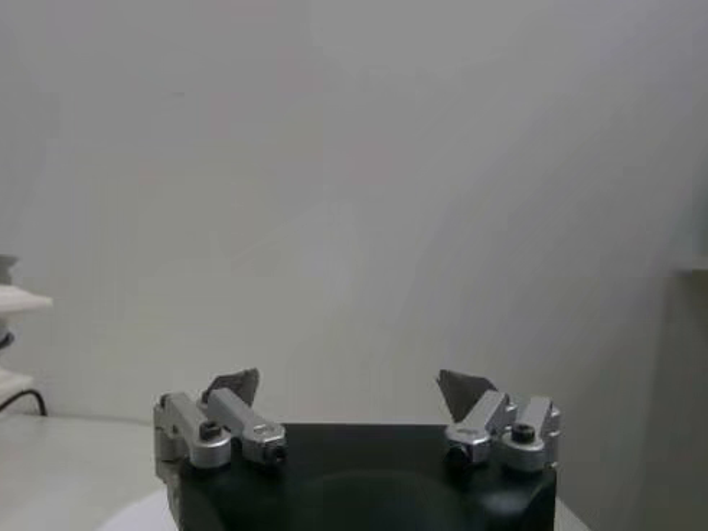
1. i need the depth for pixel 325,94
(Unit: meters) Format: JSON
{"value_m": 0.645}
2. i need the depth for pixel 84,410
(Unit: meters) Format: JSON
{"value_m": 0.636}
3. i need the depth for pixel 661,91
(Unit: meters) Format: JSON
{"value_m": 0.656}
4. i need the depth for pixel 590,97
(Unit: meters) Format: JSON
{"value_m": 0.653}
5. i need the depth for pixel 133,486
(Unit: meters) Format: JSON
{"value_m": 0.454}
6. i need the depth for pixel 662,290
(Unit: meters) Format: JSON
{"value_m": 0.667}
